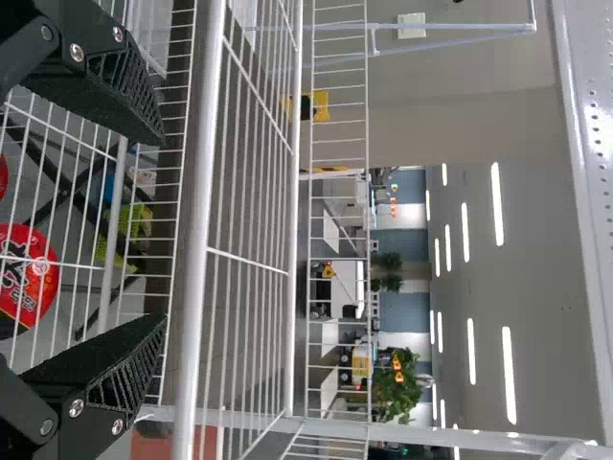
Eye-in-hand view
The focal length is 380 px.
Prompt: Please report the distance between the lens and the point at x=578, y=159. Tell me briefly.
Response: The point at x=578, y=159 is at a depth of 0.45 m.

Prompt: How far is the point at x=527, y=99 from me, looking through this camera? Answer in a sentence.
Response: Seen from the camera, the point at x=527, y=99 lies at a depth of 1.53 m.

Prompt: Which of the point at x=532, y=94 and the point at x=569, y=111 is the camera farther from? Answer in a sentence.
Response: Comparing the point at x=569, y=111 and the point at x=532, y=94, the more distant object is the point at x=532, y=94.

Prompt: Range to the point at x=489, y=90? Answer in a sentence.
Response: The distance from the camera to the point at x=489, y=90 comes out to 1.49 m.

